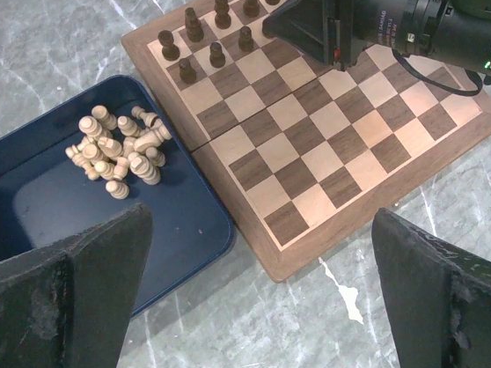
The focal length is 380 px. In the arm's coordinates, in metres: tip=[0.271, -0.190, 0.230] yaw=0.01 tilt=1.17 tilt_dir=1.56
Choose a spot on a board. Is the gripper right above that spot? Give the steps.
Board: pixel (314, 140)
Going straight down, the gripper lands at: (253, 249)
Gap right in the image: about 0.055 m
Gap up in the image: about 0.103 m
Image right, in the arm's axes = (cos(yaw), sin(yaw)) = (cos(0.01), sin(0.01)) = (1.000, 0.010)
Image up, in the arm's axes = (-sin(yaw), cos(yaw)) = (-0.010, 1.000)
Move = gap right * image right + gap up * image up = 0.055 * (1.000, 0.010) + 0.103 * (-0.010, 1.000) = (0.054, 0.104) m
Target = tip + move = (0.271, -0.190) + (0.054, 0.104) = (0.325, -0.086) m
Length of the move = sqrt(0.054^2 + 0.104^2) = 0.117 m
Lined up (within 0.02 m)? 0.117 >= 0.02, so no
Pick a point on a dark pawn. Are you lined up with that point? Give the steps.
Dark pawn: pixel (172, 52)
Going straight down, the gripper lands at: (253, 249)
Gap right in the image: about -0.085 m
Gap up in the image: about 0.186 m
Image right, in the arm's axes = (cos(yaw), sin(yaw)) = (cos(0.01), sin(0.01)) = (1.000, 0.010)
Image up, in the arm's axes = (-sin(yaw), cos(yaw)) = (-0.010, 1.000)
Move = gap right * image right + gap up * image up = -0.085 * (1.000, 0.010) + 0.186 * (-0.010, 1.000) = (-0.087, 0.185) m
Target = tip + move = (0.271, -0.190) + (-0.087, 0.185) = (0.184, -0.005) m
Length of the move = sqrt((-0.087)^2 + 0.185^2) = 0.204 m
Lined up (within 0.02 m)? 0.204 >= 0.02, so no
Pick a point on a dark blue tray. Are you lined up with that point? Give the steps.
Dark blue tray: pixel (21, 199)
Going straight down, the gripper lands at: (253, 249)
Gap right in the image: about -0.221 m
Gap up in the image: about 0.043 m
Image right, in the arm's axes = (cos(yaw), sin(yaw)) = (cos(0.01), sin(0.01)) = (1.000, 0.010)
Image up, in the arm's axes = (-sin(yaw), cos(yaw)) = (-0.010, 1.000)
Move = gap right * image right + gap up * image up = -0.221 * (1.000, 0.010) + 0.043 * (-0.010, 1.000) = (-0.221, 0.041) m
Target = tip + move = (0.271, -0.190) + (-0.221, 0.041) = (0.050, -0.149) m
Length of the move = sqrt((-0.221)^2 + 0.041^2) = 0.225 m
Lined up (within 0.02 m)? 0.225 >= 0.02, so no
